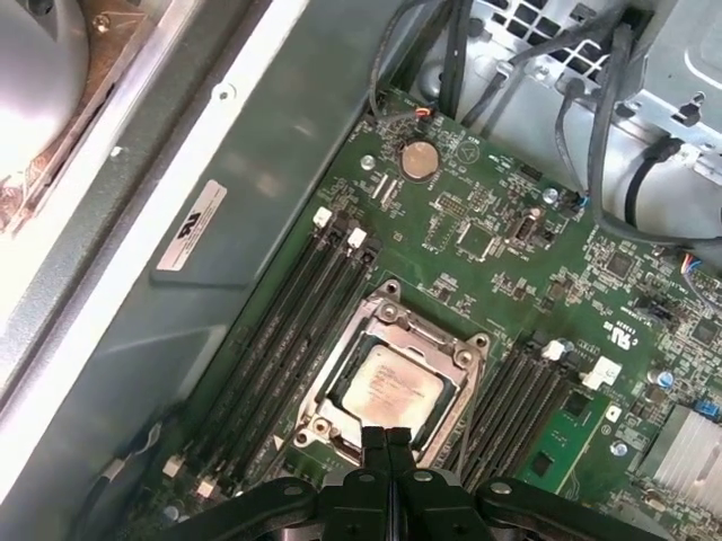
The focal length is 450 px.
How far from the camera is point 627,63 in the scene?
17.4cm

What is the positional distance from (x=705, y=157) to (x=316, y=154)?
0.218 metres

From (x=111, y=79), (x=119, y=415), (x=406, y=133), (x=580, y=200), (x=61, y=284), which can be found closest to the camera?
(x=61, y=284)

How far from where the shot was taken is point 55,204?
268 millimetres

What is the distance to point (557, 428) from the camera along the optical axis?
0.223 metres

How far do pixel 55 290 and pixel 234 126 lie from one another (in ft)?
0.166

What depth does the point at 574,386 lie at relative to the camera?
228 millimetres

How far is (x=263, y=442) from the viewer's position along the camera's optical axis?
236mm

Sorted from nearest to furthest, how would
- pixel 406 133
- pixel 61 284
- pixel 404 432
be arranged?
1. pixel 61 284
2. pixel 404 432
3. pixel 406 133

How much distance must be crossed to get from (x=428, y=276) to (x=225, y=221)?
122mm

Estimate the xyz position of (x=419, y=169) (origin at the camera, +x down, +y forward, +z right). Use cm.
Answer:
(-5.6, 23.8, 3.2)

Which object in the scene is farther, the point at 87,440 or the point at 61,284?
the point at 87,440

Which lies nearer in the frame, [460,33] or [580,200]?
[580,200]

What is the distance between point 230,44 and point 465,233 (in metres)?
0.172

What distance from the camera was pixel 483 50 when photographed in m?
0.263

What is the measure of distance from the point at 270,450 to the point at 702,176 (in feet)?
0.948

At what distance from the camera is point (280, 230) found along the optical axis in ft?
0.765

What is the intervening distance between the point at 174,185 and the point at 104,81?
0.224 meters

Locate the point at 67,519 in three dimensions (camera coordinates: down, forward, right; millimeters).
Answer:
(97, 176, -115)

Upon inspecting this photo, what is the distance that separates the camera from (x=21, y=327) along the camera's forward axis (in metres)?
0.092

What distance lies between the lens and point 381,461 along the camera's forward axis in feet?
0.404

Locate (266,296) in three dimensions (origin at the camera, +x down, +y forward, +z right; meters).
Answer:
(0.012, 0.242, -0.049)
